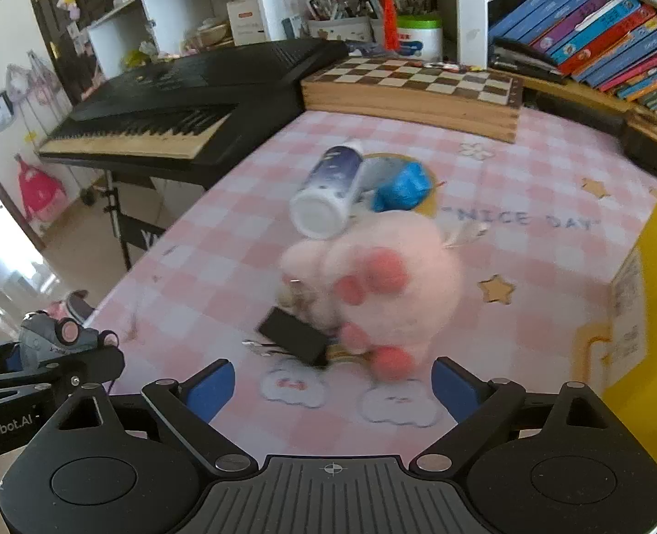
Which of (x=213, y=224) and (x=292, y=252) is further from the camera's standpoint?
(x=213, y=224)

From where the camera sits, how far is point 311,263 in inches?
7.36

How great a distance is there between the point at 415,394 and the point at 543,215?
0.20 meters

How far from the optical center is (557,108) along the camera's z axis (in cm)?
40.6

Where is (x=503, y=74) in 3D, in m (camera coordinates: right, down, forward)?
(0.250, -0.282, 0.392)

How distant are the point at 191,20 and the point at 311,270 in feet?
3.40

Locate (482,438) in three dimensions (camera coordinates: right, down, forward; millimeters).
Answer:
(32, 35, 59)

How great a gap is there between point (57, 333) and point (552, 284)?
0.31 meters

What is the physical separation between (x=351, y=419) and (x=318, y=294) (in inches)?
2.85

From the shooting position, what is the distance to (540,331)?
192mm

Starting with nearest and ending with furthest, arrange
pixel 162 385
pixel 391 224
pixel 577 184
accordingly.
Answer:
1. pixel 162 385
2. pixel 391 224
3. pixel 577 184

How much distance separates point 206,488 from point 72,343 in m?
0.14

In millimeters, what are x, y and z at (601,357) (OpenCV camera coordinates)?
(181, 58, 169)

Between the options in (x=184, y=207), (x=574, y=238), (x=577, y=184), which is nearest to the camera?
(x=574, y=238)

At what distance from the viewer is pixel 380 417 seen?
0.18 meters

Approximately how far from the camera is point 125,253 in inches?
45.16

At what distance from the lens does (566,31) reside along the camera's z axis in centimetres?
34.4

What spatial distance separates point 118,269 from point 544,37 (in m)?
1.69

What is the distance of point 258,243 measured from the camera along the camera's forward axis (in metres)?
0.28

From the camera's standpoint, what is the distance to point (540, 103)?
420mm

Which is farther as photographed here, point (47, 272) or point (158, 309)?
point (47, 272)

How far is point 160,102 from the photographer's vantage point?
55.0 centimetres
